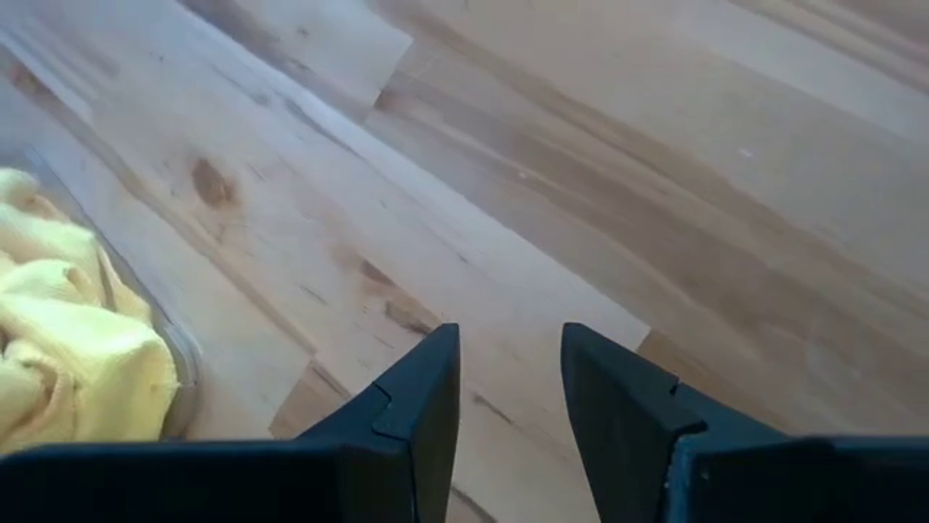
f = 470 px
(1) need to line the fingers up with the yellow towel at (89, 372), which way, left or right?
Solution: From the hand's current position, the yellow towel at (89, 372) is to the left.
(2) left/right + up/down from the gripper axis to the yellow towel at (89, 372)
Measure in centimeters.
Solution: To line the gripper up with the yellow towel at (89, 372) in its own frame, it should move 15.7cm to the left and 4.6cm down.
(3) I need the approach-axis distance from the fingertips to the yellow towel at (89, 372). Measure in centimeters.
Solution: The remaining forward travel before the fingers are even with the yellow towel at (89, 372) is 5.6cm.
